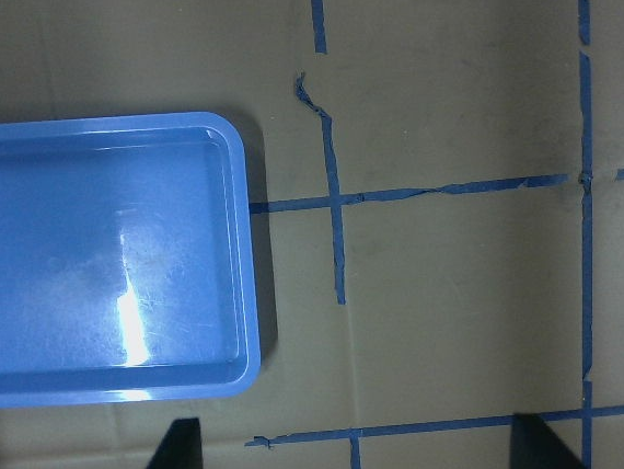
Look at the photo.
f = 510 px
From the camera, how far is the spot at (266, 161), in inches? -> 18.9 in.
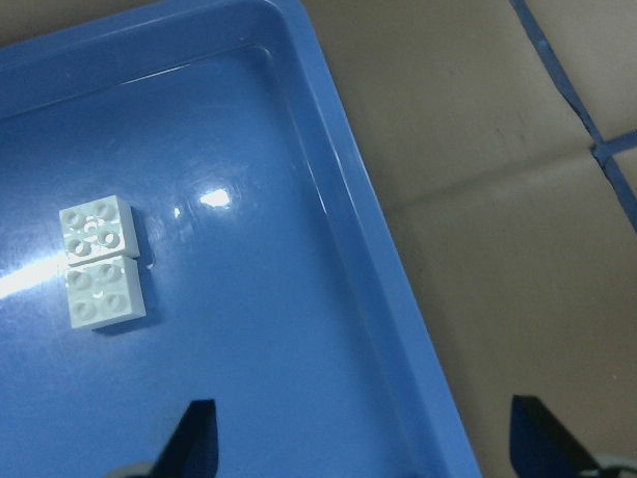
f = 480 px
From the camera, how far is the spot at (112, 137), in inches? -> 11.5 in.
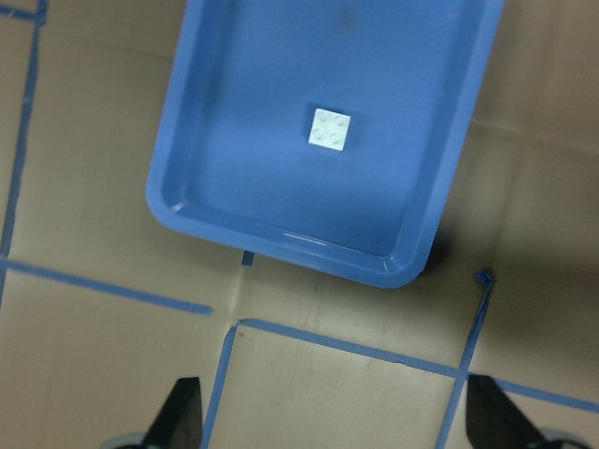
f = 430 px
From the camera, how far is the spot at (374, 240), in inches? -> 17.1 in.
